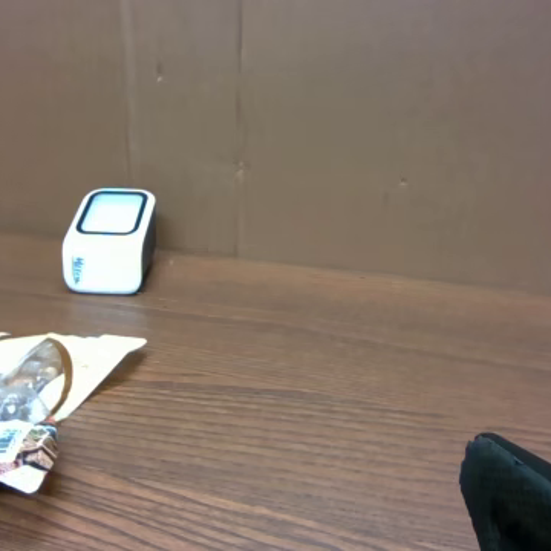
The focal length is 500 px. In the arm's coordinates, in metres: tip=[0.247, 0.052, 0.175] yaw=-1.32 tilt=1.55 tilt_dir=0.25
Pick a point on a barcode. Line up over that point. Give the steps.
Barcode: at (3, 441)
Going straight down, the gripper lands: below the image
Error right in the image ≈ -0.136 m
Error up in the image ≈ 0.158 m
Image right, in the arm's axes = (cos(yaw), sin(yaw)) = (cos(-1.32), sin(-1.32)) = (0.248, -0.969)
Image up, in the arm's axes = (-sin(yaw), cos(yaw)) = (0.969, 0.248)
Move = error right × image right + error up × image up = -0.136 × (0.248, -0.969) + 0.158 × (0.969, 0.248) = (0.119, 0.171) m
Goal = tip + move = (0.247, 0.052) + (0.119, 0.171) = (0.366, 0.223) m
Length of the move = √(0.119² + 0.171²) = 0.208 m
Lined up to begin with (within 0.02 m)? 0.208 ≥ 0.02, so no
